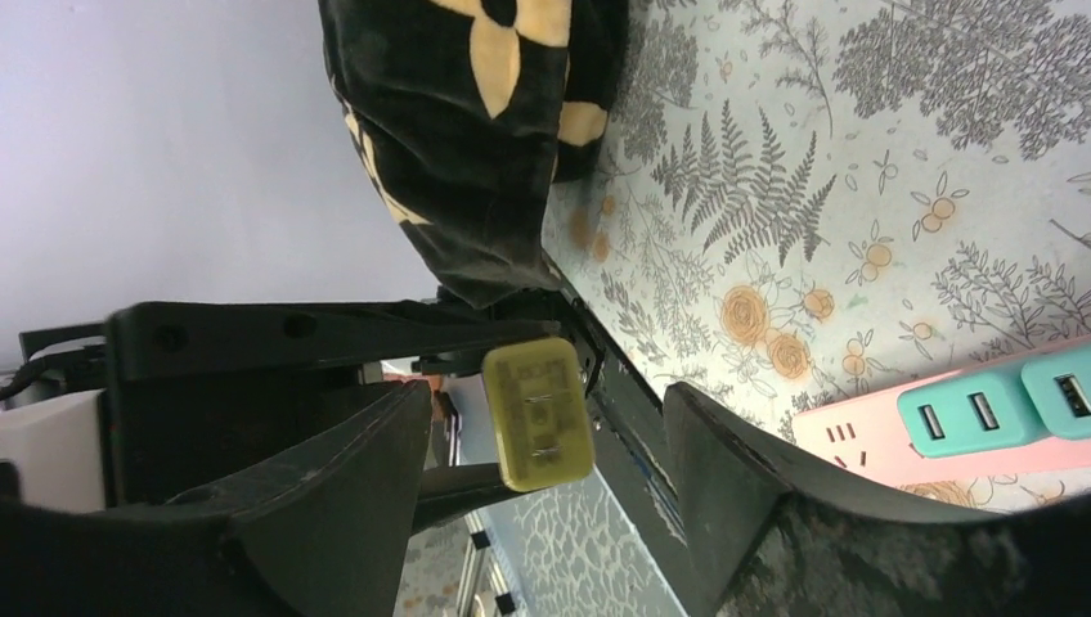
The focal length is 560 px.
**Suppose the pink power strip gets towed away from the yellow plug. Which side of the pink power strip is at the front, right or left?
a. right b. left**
a.

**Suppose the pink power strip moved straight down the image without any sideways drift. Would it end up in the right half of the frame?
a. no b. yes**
b.

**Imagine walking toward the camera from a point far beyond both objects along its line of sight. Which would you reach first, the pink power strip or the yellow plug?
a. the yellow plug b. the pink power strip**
b.

